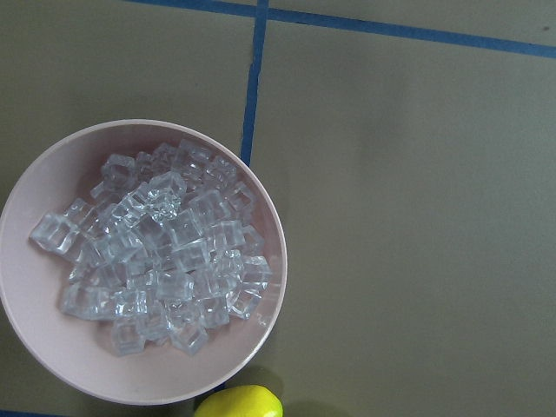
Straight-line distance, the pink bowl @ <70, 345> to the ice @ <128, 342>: 43 mm.
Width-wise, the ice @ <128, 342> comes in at 27 mm.
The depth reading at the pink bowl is 310 mm.
